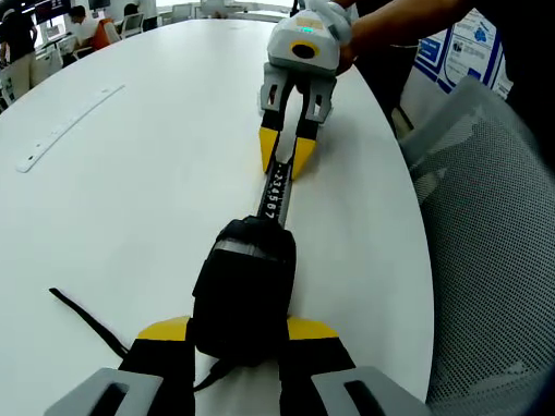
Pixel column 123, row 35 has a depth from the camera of 221 centimeters.
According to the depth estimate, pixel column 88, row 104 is 32 centimeters from the camera.
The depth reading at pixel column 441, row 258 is 25 centimeters.
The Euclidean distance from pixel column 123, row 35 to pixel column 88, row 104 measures 365 centimeters.
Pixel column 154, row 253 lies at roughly 18 centimeters from the camera.
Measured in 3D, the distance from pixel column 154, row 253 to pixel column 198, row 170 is 11 centimeters.
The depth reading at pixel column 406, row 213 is 26 centimeters.
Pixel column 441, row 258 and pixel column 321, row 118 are 24 centimeters apart.
